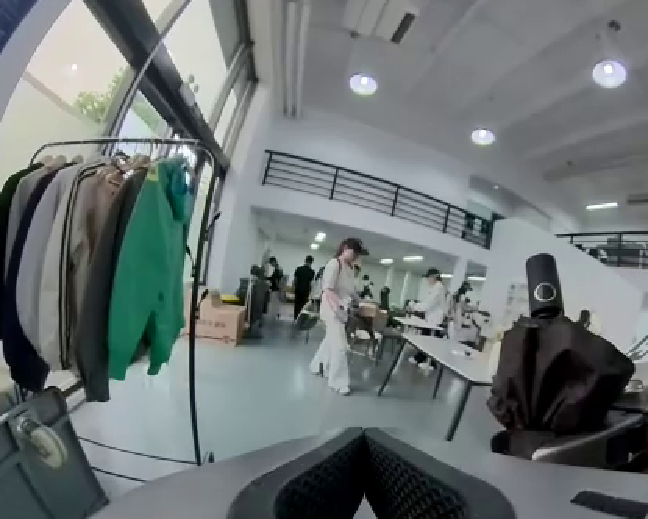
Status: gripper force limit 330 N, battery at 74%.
Q1. Is the camera more than 2000 mm away from the coat rack seen at x=194, y=327? Reply YES or NO.
A1. NO.

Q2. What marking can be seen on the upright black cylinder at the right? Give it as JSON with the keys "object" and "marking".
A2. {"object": "upright black cylinder", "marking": "a pale ring-shaped mark"}

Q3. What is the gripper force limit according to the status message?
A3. The gripper force limit is 330 N.

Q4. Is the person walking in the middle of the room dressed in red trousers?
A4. No, that person is wearing white trousers.

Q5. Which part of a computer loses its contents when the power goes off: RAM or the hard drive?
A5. RAM

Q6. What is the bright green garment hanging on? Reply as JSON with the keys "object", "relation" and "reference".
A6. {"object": "green garment", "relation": "hanging on", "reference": "metal clothes rack"}

